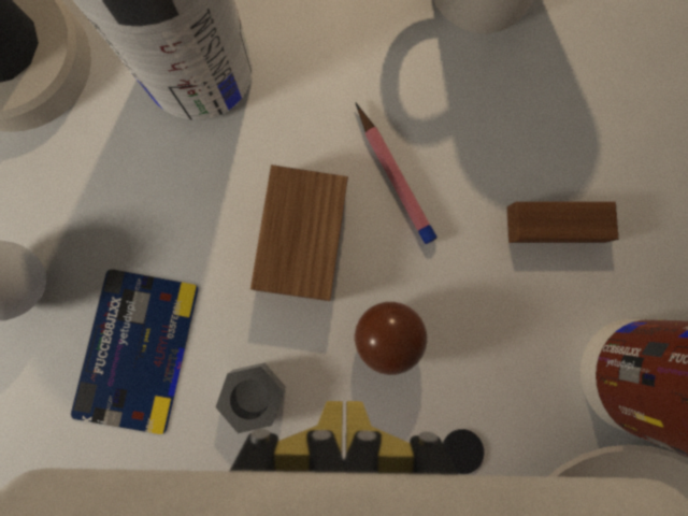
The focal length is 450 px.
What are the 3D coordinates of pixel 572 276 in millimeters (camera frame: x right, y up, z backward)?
(141, -12, -276)

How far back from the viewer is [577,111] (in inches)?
11.34

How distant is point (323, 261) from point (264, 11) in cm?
16.8

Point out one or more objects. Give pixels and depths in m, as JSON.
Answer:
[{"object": "nut", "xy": [242, 415], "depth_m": 0.245}, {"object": "pencil", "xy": [397, 178], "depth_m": 0.268}, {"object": "card", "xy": [134, 352], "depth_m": 0.256}, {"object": "coin", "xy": [464, 450], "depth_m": 0.258}, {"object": "ball", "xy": [390, 338], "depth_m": 0.226}, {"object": "block", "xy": [299, 233], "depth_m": 0.246}]

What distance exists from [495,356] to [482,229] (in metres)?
0.077

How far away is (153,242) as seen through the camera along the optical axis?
26.4cm

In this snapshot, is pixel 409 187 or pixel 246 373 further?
pixel 409 187

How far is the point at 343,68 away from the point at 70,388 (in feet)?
0.818

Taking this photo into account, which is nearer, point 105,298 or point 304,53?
point 105,298

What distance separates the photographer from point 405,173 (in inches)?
10.92

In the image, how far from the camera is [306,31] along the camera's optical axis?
11.19 inches

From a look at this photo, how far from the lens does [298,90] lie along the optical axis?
0.280 meters

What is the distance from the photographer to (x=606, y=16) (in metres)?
0.297

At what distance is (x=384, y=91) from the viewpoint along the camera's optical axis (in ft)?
0.927

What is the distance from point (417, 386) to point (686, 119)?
0.246 m

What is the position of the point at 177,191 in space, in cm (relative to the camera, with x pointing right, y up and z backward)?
(-10.0, 4.0, -26.8)

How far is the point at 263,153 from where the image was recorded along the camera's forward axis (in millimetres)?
274
